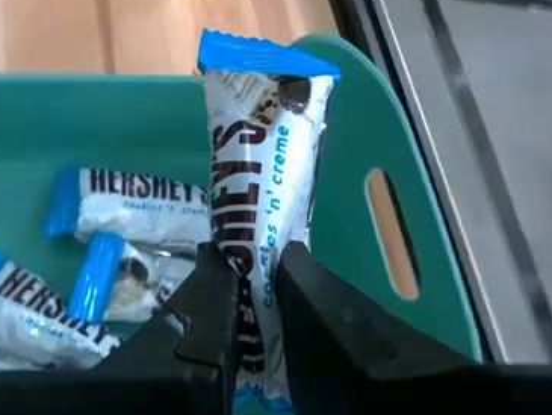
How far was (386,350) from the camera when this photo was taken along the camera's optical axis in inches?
2.55

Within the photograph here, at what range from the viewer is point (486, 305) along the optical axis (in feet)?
0.810

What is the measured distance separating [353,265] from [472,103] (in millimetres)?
1556

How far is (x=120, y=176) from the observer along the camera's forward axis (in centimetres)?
19.2

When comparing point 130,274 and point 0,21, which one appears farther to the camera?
point 0,21

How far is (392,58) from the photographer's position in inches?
11.04

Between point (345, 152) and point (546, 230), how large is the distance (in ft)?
5.096

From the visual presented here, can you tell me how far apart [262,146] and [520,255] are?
60.51 inches

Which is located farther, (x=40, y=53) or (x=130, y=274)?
(x=40, y=53)

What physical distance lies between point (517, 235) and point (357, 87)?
146.8cm

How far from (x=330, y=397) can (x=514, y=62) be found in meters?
1.940

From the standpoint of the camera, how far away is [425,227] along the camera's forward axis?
0.172 m

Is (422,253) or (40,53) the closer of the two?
(422,253)

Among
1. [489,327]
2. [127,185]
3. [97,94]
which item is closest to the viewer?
[97,94]

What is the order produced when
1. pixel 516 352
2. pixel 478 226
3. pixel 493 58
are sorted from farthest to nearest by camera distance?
pixel 493 58 > pixel 478 226 > pixel 516 352

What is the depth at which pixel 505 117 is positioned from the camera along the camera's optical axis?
5.391ft

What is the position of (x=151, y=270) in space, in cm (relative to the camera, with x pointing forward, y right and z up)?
(18.4, -4.7, -2.4)

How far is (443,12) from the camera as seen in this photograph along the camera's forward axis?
1695 mm

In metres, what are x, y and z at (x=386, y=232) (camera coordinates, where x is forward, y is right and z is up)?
(0.191, 0.040, -0.009)

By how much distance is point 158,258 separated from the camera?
188mm

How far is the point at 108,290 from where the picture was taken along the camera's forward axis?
17.4 cm

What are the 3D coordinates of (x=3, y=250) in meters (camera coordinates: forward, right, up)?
(0.176, -0.103, -0.016)

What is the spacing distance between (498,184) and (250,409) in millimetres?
1494
